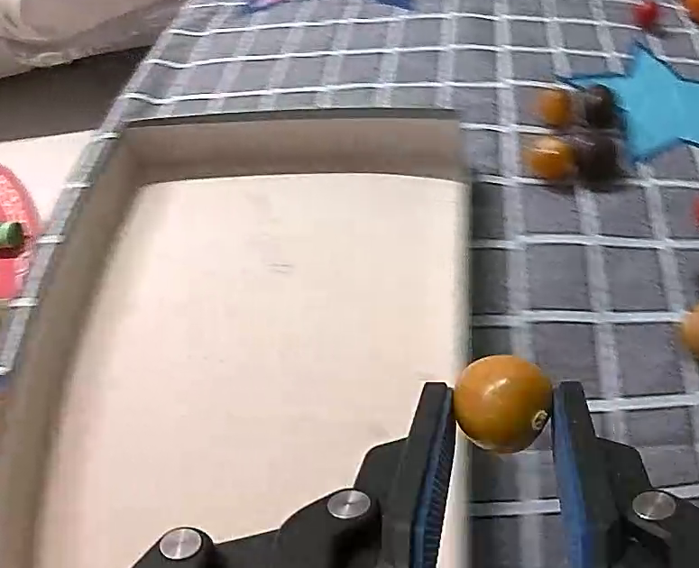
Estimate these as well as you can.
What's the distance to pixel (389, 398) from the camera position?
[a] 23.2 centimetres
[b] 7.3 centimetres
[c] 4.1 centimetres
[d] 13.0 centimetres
a
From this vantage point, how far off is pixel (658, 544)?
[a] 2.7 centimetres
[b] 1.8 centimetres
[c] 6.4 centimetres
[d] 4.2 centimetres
c
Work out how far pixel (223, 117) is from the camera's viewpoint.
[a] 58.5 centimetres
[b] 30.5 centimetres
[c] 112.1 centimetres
b
